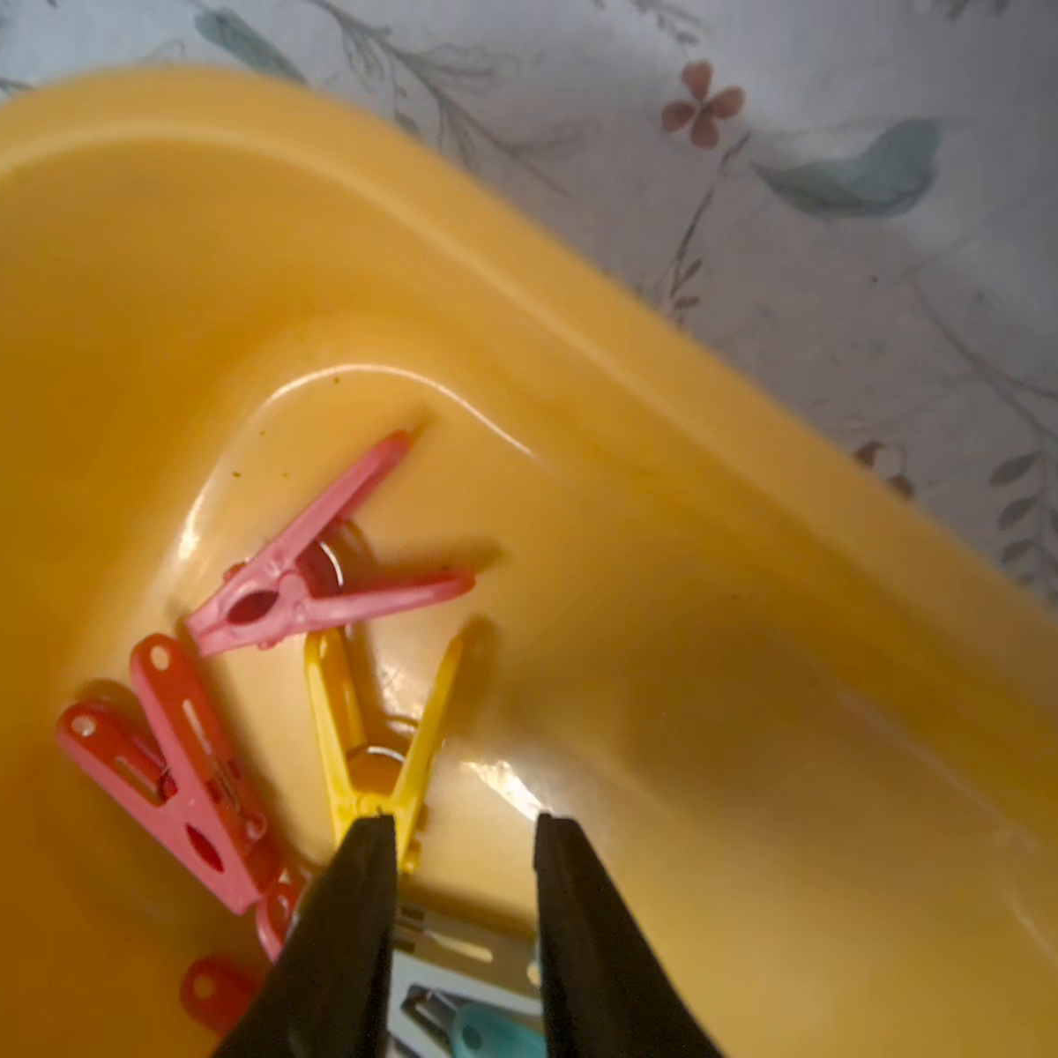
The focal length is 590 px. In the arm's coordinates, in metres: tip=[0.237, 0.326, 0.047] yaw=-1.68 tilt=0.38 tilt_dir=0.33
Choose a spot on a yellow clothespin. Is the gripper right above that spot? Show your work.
Yellow clothespin: at (423, 756)
Spot straight below the gripper: (488, 765)
Error right in the image ≈ -0.012 m
Error up in the image ≈ 0.006 m
Image right, in the arm's axes = (cos(yaw), sin(yaw)) = (cos(-1.68), sin(-1.68)) = (-0.109, -0.994)
Image up, in the arm's axes = (-sin(yaw), cos(yaw)) = (0.994, -0.109)
Move = error right × image right + error up × image up = -0.012 × (-0.109, -0.994) + 0.006 × (0.994, -0.109) = (0.007, 0.011) m
Goal = tip + move = (0.237, 0.326) + (0.007, 0.011) = (0.244, 0.337) m
Distance to move = √(0.007² + 0.011²) = 0.013 m
Lined up (within 0.02 m)? 0.013 < 0.02, so yes
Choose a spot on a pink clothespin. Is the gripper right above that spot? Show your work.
Pink clothespin: at (315, 593)
Spot straight below the gripper: (488, 765)
Error right in the image ≈ -0.032 m
Error up in the image ≈ 0.035 m
Image right, in the arm's axes = (cos(yaw), sin(yaw)) = (cos(-1.68), sin(-1.68)) = (-0.109, -0.994)
Image up, in the arm's axes = (-sin(yaw), cos(yaw)) = (0.994, -0.109)
Move = error right × image right + error up × image up = -0.032 × (-0.109, -0.994) + 0.035 × (0.994, -0.109) = (0.038, 0.028) m
Goal = tip + move = (0.237, 0.326) + (0.038, 0.028) = (0.275, 0.354) m
Distance to move = √(0.038² + 0.028²) = 0.047 m
Lined up (within 0.02 m)? 0.047 ≥ 0.02, so no
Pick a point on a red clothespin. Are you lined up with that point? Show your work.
Red clothespin: at (174, 778)
Spot straight below the gripper: (488, 765)
Error right in the image ≈ -0.063 m
Error up in the image ≈ -0.003 m
Image right, in the arm's axes = (cos(yaw), sin(yaw)) = (cos(-1.68), sin(-1.68)) = (-0.109, -0.994)
Image up, in the arm's axes = (-sin(yaw), cos(yaw)) = (0.994, -0.109)
Move = error right × image right + error up × image up = -0.063 × (-0.109, -0.994) + (-0.003) × (0.994, -0.109) = (0.004, 0.063) m
Goal = tip + move = (0.237, 0.326) + (0.004, 0.063) = (0.241, 0.389) m
Distance to move = √(0.004² + 0.063²) = 0.063 m
Lined up (within 0.02 m)? 0.063 ≥ 0.02, so no
